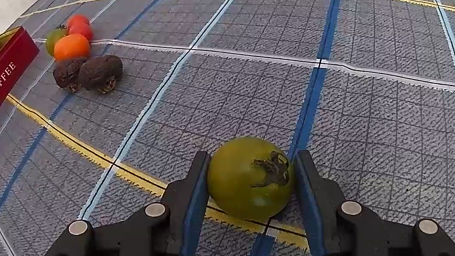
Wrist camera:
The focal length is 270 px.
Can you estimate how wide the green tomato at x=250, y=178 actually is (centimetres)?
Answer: Approximately 3.5 centimetres
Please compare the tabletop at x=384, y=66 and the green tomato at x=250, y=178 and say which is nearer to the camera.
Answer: The green tomato
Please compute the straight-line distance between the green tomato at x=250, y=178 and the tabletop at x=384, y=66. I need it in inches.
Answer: Approximately 4.7 inches
